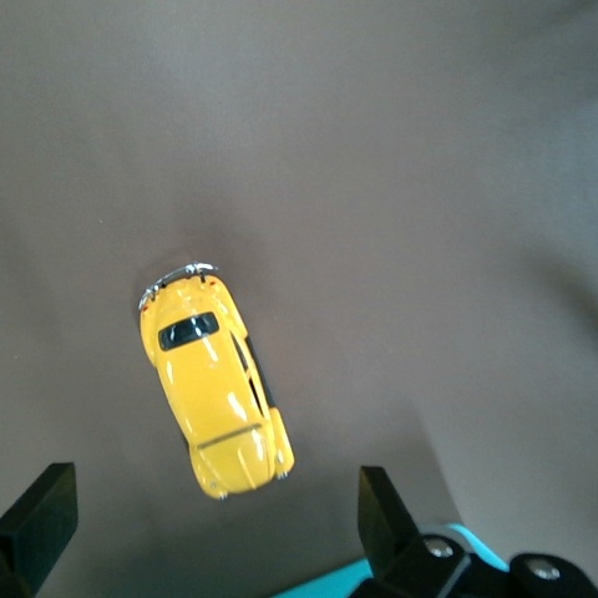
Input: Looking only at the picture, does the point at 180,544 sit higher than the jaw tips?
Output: no
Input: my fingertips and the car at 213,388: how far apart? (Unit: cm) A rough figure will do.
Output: 5
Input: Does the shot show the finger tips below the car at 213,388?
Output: yes
